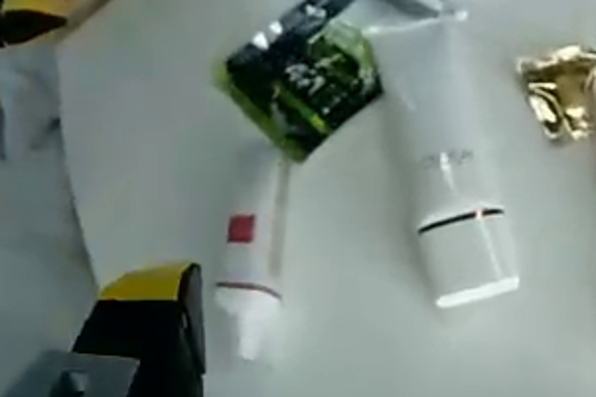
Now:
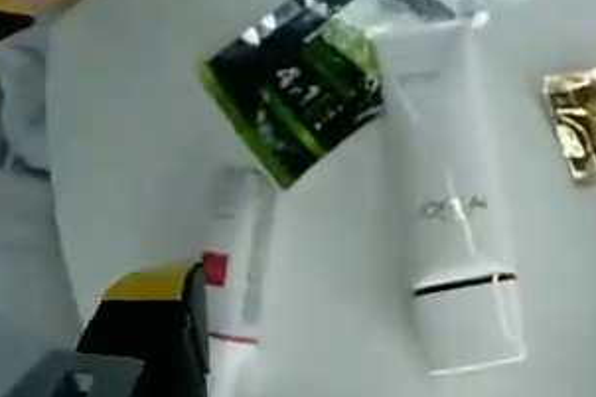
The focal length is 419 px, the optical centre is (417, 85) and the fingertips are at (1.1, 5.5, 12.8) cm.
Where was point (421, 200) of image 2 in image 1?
[419, 156]
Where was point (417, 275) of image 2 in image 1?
[420, 217]
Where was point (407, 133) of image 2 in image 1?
[403, 108]
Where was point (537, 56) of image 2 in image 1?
[512, 43]
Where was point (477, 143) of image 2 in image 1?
[463, 111]
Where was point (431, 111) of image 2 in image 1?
[422, 89]
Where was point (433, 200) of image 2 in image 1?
[429, 154]
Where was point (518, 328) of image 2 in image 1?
[510, 257]
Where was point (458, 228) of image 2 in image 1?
[451, 175]
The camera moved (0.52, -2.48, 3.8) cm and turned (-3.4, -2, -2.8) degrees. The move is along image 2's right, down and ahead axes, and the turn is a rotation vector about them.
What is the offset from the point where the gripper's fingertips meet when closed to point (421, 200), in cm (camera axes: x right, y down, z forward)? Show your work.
Same point in image 1: (419, 156)
Lens distortion: small
With the camera's turn undone = (419, 156) rotated by (3.4, 2, 2.8) degrees = (431, 131)
Shift in y = 131 − 200 = -69 px
Pixels from centre = 131 − 85 = 46 px
Depth = (focal length × move down − pixels from centre × move ahead) ÷ shift = (419 × (-2.48) − 46 × 3.8) ÷ (-69) = (-1039.12 − 174.8) ÷ (-69) = -1213.92 ÷ (-69) = 17.6 cm
Right of the camera ≈ 0.1 cm
Down from the camera ≈ 5.0 cm
From the fingertips = (right, down, depth) − fingertips = (0.1, 5.0, 17.6) − (1.1, 5.5, 12.8) = (-1.0, -0.5, 4.8) cm
Between the fingers? no
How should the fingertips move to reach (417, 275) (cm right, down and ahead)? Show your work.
Same point in image 1: (420, 217)
Lens distortion: too large to triangulate
Depth by eye ≈ 15.2 cm
Right of the camera ≈ 0.0 cm
Down from the camera ≈ 7.4 cm
From the fingertips = (right, down, depth) − fingertips = (0.0, 7.4, 15.2) − (1.1, 5.5, 12.8) = (-1.1, 1.9, 2.4) cm
Between the fingers? no
